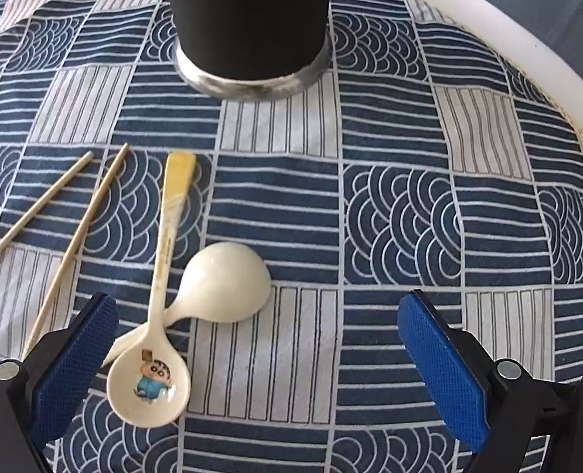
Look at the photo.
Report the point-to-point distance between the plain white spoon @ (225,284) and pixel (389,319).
3.4 inches

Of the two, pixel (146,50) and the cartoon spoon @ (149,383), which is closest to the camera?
the cartoon spoon @ (149,383)

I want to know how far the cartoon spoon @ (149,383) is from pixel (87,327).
3.7 inches

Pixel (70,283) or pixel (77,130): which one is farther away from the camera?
pixel (77,130)

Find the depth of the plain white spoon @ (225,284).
6.8 inches

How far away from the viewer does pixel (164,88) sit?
8.8 inches

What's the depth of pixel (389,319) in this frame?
7.2 inches

